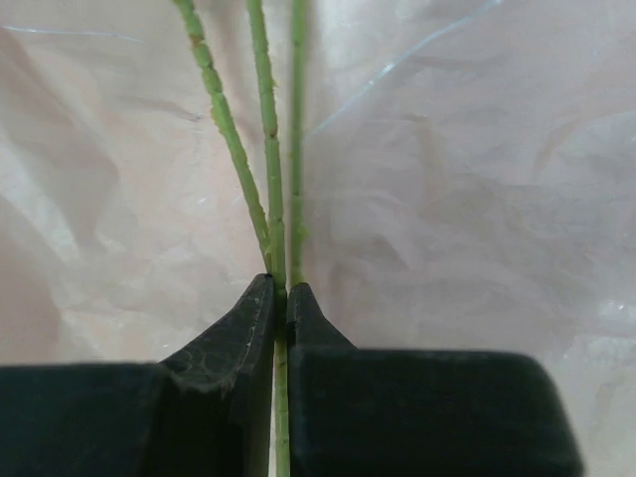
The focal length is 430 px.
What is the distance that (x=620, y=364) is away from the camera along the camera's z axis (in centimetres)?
13.8

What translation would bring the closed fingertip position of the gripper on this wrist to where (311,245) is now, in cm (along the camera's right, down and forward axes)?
(1.0, -1.4, 1.0)

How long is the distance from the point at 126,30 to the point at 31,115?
0.052 metres

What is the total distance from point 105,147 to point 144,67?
39 millimetres

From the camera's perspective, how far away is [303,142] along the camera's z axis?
155 millimetres

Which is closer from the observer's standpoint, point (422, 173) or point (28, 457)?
point (28, 457)

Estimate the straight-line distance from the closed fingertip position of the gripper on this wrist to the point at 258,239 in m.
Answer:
0.025

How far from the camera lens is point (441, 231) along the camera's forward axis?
14.7 cm

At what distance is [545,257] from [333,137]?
0.265 feet

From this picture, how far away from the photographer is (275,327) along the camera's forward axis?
0.111 m

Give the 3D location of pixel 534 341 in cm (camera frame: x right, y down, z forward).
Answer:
(7.2, 3.4, 14.5)

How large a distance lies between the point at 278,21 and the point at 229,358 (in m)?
0.123

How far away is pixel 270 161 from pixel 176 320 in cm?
8.2

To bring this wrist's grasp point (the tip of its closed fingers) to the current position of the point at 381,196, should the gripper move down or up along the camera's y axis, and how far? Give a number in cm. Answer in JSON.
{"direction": "up", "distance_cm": 3.2}

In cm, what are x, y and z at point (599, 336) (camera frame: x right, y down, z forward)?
(9.0, 3.1, 13.9)

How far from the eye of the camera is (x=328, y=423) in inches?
1.23

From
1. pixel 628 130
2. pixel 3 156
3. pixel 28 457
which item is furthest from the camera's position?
pixel 3 156

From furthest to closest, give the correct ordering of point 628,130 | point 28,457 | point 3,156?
point 3,156, point 628,130, point 28,457

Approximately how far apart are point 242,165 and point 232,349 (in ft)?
0.304

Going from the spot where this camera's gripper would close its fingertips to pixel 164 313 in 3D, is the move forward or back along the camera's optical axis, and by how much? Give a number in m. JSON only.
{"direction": "forward", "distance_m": 0.034}

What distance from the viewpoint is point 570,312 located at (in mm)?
140

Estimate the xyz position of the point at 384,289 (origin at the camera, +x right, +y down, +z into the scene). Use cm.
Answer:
(2.4, 1.8, 15.4)

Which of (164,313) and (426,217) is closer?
(426,217)

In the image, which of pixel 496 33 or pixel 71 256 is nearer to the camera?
pixel 496 33

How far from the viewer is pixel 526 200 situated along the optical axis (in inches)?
5.47

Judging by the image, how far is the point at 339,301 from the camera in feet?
0.524

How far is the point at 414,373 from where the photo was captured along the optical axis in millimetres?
34
